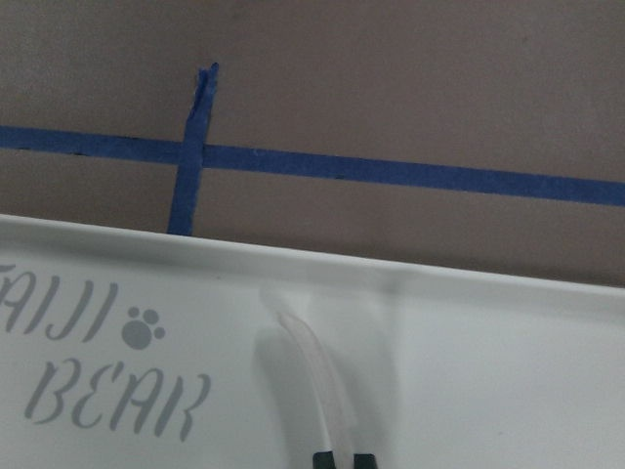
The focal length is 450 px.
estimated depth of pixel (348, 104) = 192 mm
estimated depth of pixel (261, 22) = 200 mm
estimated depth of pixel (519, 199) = 182 mm
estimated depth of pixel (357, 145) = 188 mm
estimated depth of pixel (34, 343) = 170 mm
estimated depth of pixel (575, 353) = 167 mm
